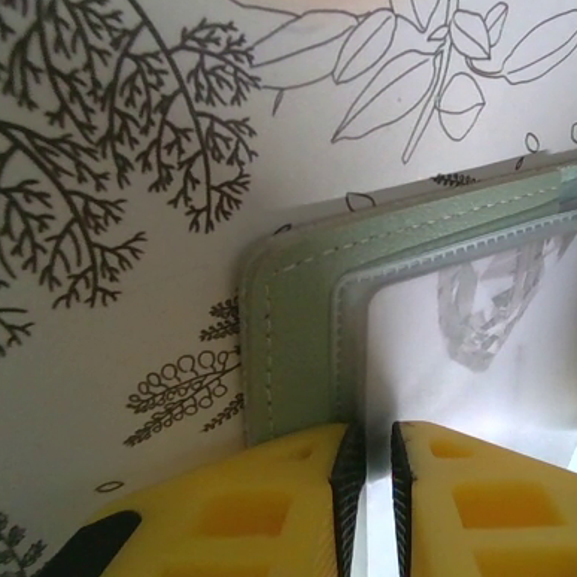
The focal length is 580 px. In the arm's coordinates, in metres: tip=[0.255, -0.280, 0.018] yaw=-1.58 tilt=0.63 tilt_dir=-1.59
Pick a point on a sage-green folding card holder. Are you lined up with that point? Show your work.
Sage-green folding card holder: at (289, 324)
Spot straight below the gripper: (372, 447)
Offset right in the image ~ -0.011 m
Offset up in the image ~ 0.028 m
Image right, in the arm's axes = (cos(yaw), sin(yaw)) = (cos(-1.58), sin(-1.58)) = (-0.009, -1.000)
Image up, in the arm's axes = (-sin(yaw), cos(yaw)) = (1.000, -0.009)
Move = offset right * image right + offset up * image up = -0.011 * (-0.009, -1.000) + 0.028 * (1.000, -0.009) = (0.028, 0.011) m
New position = tip + move = (0.255, -0.280) + (0.028, 0.011) = (0.283, -0.269) m
Length of the move = sqrt(0.028**2 + 0.011**2) = 0.030 m
Lined up (within 0.02 m)? 0.030 >= 0.02, so no
